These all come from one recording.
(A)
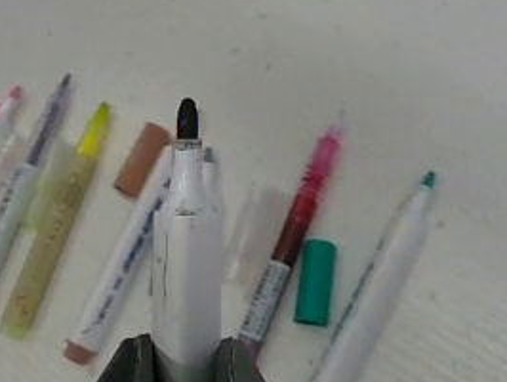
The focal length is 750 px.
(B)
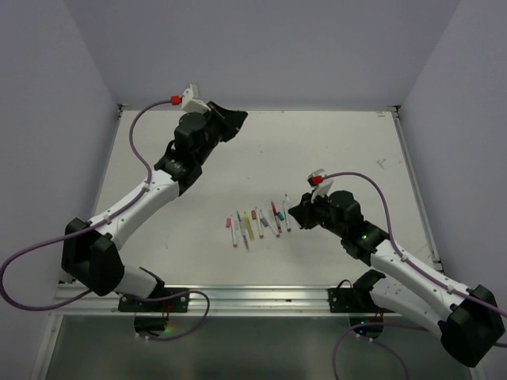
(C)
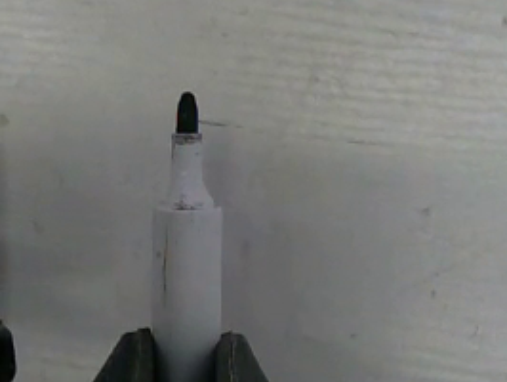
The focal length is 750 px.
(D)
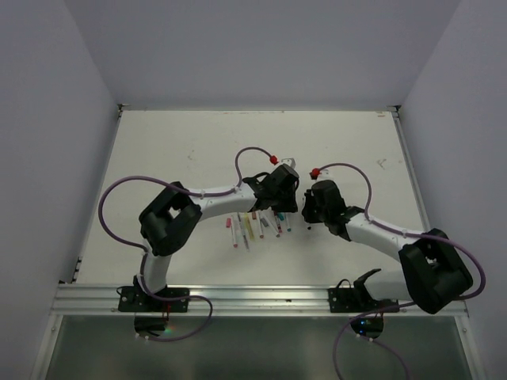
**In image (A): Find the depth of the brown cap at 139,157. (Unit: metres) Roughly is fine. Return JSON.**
{"result_m": 0.30}

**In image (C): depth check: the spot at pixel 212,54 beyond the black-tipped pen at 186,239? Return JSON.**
{"result": true}

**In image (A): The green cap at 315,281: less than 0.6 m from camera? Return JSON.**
{"result": true}

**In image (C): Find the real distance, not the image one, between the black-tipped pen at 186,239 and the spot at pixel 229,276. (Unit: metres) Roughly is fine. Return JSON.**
{"result_m": 0.04}

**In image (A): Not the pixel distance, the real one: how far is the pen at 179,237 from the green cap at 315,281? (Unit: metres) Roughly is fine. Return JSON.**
{"result_m": 0.15}

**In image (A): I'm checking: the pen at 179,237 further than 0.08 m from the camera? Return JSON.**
{"result": true}

